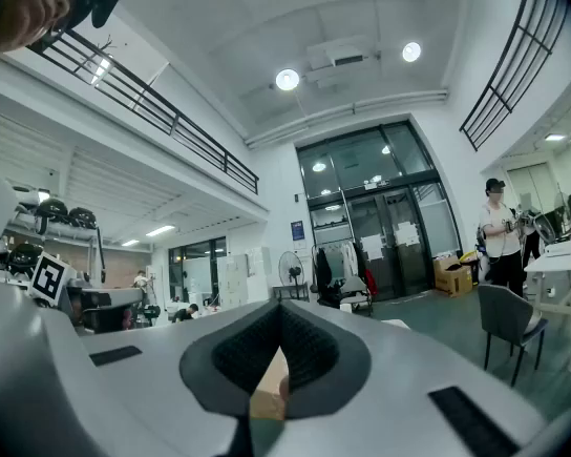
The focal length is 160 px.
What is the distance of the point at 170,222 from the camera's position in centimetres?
378.0

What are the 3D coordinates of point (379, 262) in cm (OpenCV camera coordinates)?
(219.6, 79.4, 340.2)

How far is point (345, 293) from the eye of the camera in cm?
313.6

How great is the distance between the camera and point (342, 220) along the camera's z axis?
3.85 metres

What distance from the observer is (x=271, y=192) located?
4258mm

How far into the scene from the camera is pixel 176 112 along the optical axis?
1.94 m

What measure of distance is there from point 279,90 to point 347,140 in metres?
2.44

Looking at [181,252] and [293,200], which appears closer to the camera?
[293,200]

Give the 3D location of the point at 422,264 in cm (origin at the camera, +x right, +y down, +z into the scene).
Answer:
(320.3, 85.4, 303.8)

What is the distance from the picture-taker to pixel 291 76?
2709mm

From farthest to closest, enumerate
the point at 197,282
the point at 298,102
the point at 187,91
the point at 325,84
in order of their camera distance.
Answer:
1. the point at 197,282
2. the point at 298,102
3. the point at 325,84
4. the point at 187,91

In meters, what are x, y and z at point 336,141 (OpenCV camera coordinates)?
(1.539, -2.594, 4.271)

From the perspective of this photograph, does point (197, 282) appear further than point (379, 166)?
Yes

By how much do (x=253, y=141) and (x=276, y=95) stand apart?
1.53m

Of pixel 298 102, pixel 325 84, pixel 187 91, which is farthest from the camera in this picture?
pixel 298 102

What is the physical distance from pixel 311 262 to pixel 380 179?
280.7cm

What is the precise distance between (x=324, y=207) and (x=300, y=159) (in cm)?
172.6

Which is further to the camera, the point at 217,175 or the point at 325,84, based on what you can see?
the point at 325,84

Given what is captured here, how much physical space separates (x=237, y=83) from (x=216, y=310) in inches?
240.84

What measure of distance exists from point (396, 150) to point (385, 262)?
304.1cm

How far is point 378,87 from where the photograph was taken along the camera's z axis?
3389 millimetres

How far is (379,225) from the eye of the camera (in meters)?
3.52

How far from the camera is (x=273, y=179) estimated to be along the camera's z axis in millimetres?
4312
